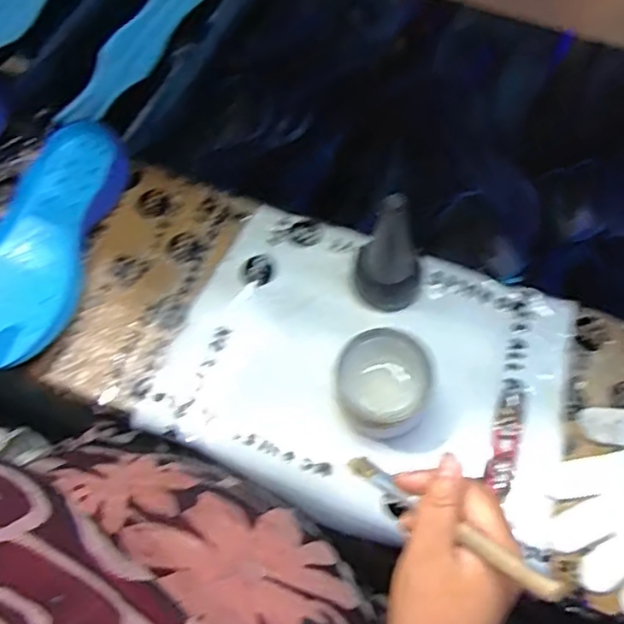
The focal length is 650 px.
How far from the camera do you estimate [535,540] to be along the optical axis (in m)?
0.52

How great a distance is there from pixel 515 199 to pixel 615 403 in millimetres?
210

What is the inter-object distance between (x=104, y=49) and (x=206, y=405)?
0.49 metres

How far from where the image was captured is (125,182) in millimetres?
671

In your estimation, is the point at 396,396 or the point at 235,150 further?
the point at 235,150

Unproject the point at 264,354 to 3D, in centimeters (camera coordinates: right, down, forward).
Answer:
(-4.2, 3.8, 59.3)

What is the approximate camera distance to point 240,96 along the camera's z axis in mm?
719

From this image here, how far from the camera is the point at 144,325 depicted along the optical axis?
0.62m

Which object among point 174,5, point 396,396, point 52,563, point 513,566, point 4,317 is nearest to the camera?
point 52,563

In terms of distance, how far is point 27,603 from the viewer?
255 millimetres

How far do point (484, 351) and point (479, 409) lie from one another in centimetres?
5.6

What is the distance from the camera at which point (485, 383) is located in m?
0.58

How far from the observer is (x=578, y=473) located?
541 millimetres

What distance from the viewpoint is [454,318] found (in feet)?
1.97

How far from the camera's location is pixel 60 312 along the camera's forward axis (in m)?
0.62

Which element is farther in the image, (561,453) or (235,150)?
(235,150)

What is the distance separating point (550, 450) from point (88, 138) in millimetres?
537

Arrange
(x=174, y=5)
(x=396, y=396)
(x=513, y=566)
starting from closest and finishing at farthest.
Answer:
1. (x=513, y=566)
2. (x=396, y=396)
3. (x=174, y=5)

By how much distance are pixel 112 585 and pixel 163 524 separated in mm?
98

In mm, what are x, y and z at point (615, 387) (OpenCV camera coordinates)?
(276, 69, 569)

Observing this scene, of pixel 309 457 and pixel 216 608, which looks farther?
pixel 309 457

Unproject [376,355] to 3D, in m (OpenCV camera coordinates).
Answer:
(0.056, 0.037, 0.552)

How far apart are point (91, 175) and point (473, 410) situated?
1.431ft
